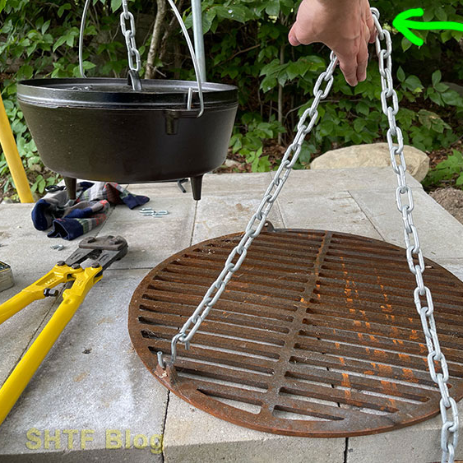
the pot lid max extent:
31 cm
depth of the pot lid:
83 cm
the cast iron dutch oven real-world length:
30 cm
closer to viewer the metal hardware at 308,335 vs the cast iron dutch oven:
the cast iron dutch oven
